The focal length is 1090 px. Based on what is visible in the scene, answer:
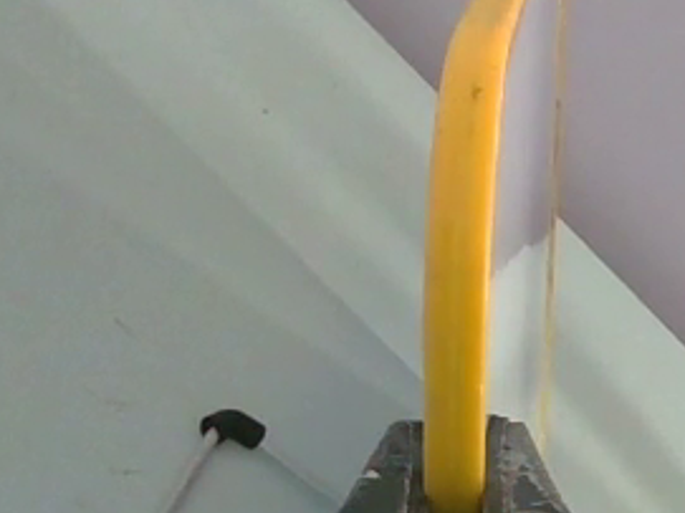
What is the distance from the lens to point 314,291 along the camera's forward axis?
53.1 centimetres

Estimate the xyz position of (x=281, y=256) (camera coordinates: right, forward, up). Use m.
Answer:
(-0.028, 0.533, -0.001)

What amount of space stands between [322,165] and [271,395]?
209 millimetres

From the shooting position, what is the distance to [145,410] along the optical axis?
0.399 meters

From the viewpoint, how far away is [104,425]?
382mm

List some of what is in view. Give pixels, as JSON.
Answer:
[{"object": "whiteboard", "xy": [481, 211]}]

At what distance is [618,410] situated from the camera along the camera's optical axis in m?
0.672

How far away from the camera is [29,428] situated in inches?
14.19

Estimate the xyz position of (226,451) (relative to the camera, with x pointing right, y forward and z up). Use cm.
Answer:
(-4.2, 41.1, -7.3)

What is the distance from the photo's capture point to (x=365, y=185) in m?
0.650

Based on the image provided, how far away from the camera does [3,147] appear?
456 millimetres

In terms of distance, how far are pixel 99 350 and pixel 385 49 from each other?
495 mm

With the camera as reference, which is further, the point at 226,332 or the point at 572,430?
the point at 572,430

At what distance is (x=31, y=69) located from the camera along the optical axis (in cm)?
50.8

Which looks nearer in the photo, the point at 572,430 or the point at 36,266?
the point at 36,266

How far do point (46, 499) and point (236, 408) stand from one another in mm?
103

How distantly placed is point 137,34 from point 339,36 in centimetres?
22.9

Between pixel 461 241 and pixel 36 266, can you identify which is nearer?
pixel 461 241
